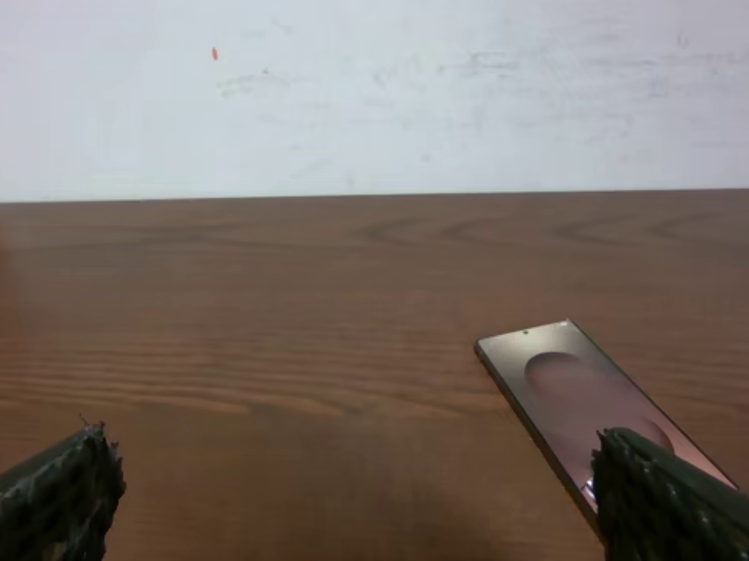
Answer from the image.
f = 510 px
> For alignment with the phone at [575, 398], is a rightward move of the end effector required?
Yes
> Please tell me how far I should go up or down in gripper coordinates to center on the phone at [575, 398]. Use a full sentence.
In the tool frame, the vertical correction needed to align with the phone at [575, 398] is 13.1 cm down.
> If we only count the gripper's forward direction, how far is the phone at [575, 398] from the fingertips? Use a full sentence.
The axial distance from the jaws to the phone at [575, 398] is 17.9 cm.
